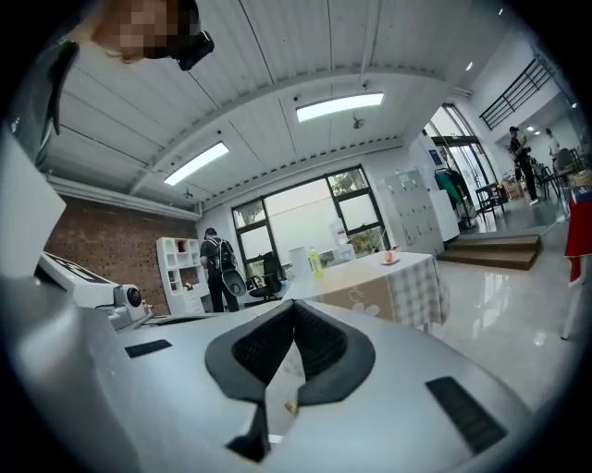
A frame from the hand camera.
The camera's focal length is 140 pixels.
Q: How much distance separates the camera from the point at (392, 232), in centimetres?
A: 261.0 cm
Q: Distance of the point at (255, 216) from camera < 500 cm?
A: Yep
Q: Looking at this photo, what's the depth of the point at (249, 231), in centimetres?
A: 349.4 cm
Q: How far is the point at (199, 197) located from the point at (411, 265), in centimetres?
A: 405.7 cm
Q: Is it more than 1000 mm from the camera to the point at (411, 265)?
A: Nope
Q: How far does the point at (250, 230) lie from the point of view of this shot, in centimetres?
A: 348.5 cm
